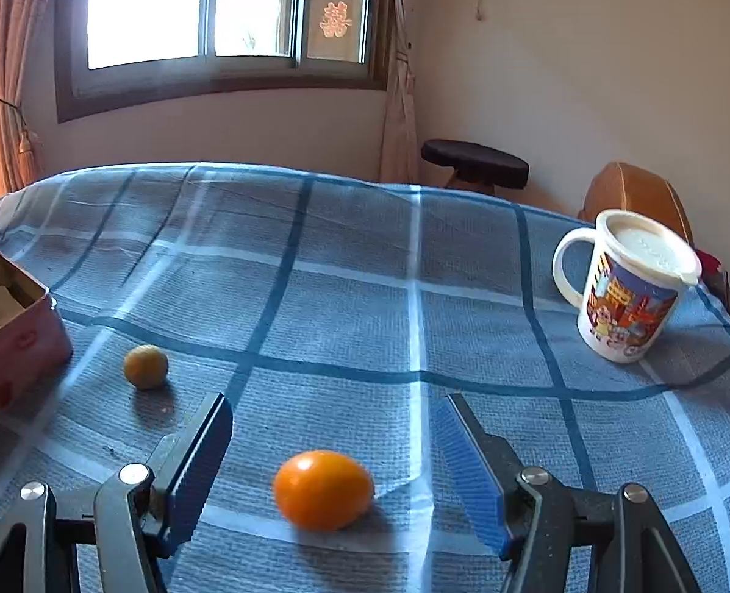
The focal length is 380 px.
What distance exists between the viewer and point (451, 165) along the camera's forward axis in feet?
6.007

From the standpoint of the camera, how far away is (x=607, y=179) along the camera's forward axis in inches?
46.65

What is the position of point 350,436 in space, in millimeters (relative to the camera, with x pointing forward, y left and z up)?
(183, 7, -72)

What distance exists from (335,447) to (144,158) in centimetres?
129.4

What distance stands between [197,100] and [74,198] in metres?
1.064

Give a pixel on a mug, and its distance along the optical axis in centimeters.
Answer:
[626,296], 22.3 centimeters

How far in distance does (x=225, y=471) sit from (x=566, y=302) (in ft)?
0.990

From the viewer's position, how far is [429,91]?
2.195 m

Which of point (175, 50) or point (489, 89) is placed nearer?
point (175, 50)

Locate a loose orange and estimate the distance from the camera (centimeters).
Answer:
(324,489), 12.8 centimeters

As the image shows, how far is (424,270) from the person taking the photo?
312mm

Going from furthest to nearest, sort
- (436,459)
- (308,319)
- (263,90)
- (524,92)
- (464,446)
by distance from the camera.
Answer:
(524,92), (263,90), (308,319), (436,459), (464,446)

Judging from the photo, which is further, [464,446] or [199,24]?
[199,24]

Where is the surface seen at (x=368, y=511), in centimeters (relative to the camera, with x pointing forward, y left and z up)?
(14.6, -0.3, -9.5)

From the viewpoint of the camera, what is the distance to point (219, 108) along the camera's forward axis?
1248 millimetres

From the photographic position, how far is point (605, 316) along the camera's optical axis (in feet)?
0.808

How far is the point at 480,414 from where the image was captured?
202 millimetres

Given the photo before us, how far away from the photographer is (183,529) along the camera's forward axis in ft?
0.206

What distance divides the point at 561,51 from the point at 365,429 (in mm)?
2395
